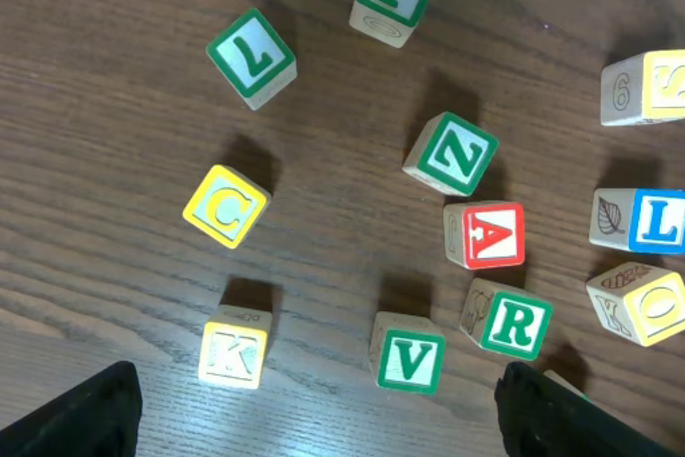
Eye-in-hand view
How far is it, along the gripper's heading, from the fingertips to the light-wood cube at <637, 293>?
approximately 10.5 centimeters

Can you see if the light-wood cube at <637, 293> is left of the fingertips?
no

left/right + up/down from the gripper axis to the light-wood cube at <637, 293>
right by 15.7 centimeters and down by 4.5 centimeters

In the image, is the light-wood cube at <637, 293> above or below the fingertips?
above

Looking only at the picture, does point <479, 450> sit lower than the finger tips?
yes

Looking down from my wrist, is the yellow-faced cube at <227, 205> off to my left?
yes

